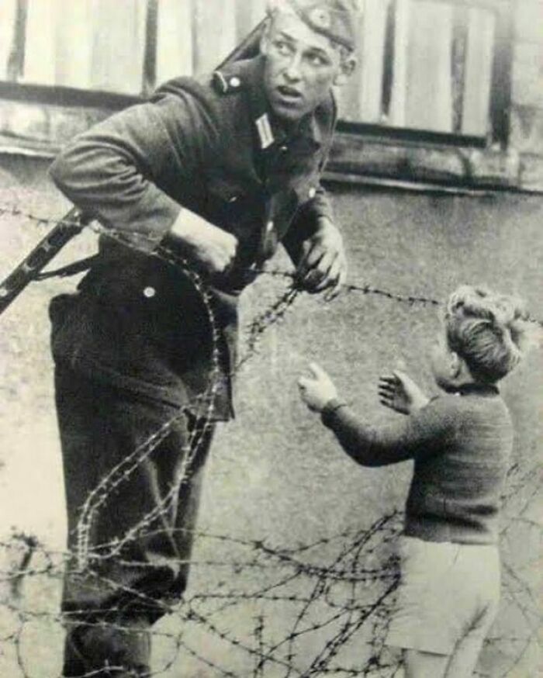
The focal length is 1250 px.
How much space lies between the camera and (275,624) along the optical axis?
2598 mm

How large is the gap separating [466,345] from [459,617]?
1.81 feet

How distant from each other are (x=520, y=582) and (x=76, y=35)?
1509mm

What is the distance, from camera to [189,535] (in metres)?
2.51

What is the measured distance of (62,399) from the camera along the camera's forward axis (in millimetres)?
2414

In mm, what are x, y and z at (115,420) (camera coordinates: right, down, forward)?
(-299, 155, 2400)

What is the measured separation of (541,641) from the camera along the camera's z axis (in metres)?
2.81

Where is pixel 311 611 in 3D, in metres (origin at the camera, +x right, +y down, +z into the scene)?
(0.08, 0.57, 2.63)

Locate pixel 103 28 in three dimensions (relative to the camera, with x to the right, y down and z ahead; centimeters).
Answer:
(-33, -61, 246)

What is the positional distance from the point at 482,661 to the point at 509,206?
3.27ft

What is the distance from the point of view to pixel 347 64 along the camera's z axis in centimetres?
255

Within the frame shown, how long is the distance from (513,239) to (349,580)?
827 millimetres

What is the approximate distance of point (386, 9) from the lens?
2.64 meters

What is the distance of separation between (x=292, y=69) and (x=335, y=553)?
1.01 metres

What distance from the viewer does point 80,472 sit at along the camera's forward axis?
94.7 inches

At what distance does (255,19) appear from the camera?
2.51 metres

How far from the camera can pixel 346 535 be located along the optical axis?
2.66 meters

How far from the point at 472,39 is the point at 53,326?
3.61 feet
